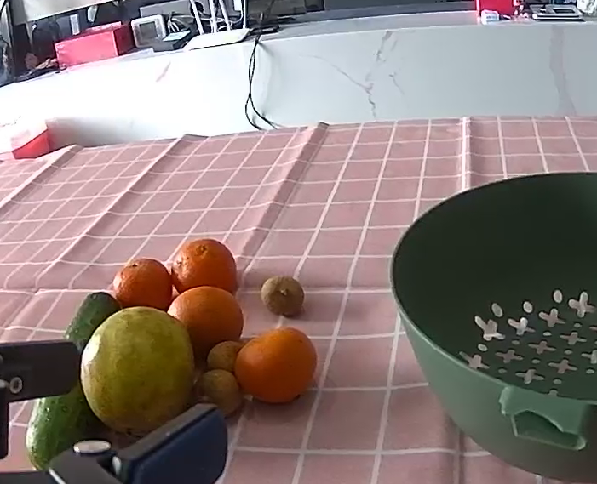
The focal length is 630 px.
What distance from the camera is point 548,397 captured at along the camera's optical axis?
0.198m

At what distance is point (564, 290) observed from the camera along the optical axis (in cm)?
36.5

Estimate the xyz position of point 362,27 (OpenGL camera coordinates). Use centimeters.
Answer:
(17.1, 63.5, -181.6)

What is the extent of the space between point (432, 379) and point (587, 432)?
0.253 feet

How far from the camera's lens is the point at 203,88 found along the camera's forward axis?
76.49 inches

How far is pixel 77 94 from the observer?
2.044m

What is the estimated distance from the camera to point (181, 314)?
370mm

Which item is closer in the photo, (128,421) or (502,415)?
(502,415)

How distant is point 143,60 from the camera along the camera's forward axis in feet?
6.375

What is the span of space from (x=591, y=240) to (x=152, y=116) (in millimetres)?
1837

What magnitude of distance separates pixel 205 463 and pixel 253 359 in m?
0.211

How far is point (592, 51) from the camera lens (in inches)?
64.63

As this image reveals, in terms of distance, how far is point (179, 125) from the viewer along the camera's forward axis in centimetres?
201.9

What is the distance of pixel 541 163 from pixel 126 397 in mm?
430

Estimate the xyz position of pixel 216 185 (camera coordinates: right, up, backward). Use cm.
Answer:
(-8.3, 5.7, -63.8)

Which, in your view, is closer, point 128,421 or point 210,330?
point 128,421

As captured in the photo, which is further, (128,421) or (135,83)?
(135,83)
